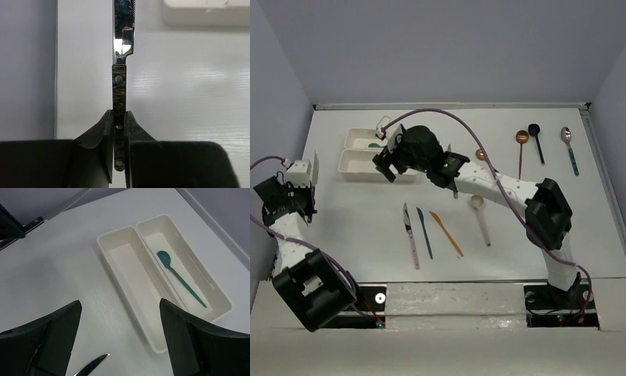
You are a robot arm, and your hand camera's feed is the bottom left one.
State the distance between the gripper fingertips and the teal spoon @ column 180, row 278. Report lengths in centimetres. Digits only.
26.8
